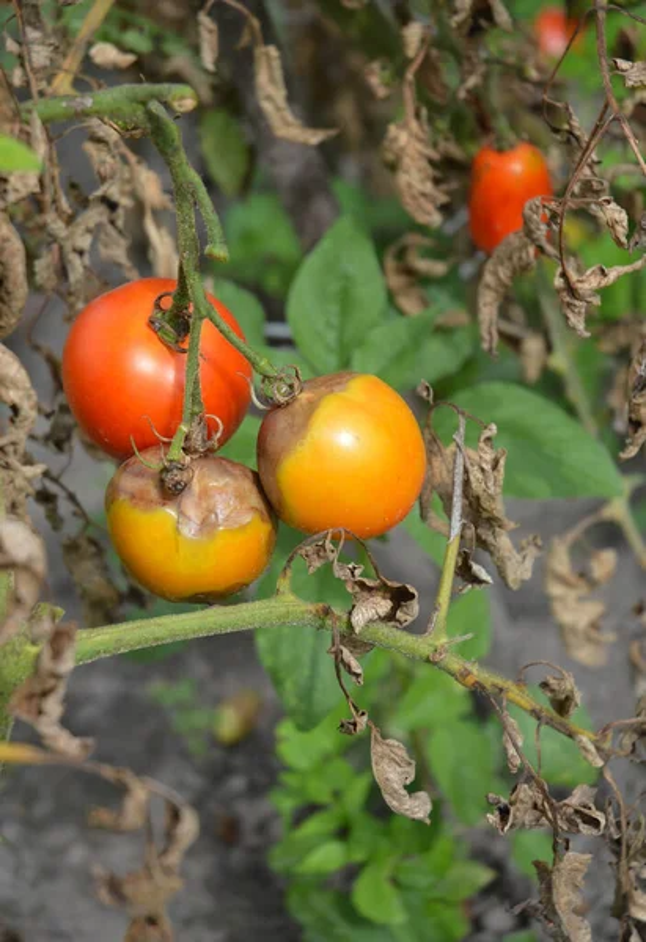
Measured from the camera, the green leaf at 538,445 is 65 centimeters away.
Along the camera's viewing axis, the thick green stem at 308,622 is 50 centimeters out.
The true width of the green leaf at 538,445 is 4 centimeters.
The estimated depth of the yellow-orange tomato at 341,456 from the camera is 50 centimeters.
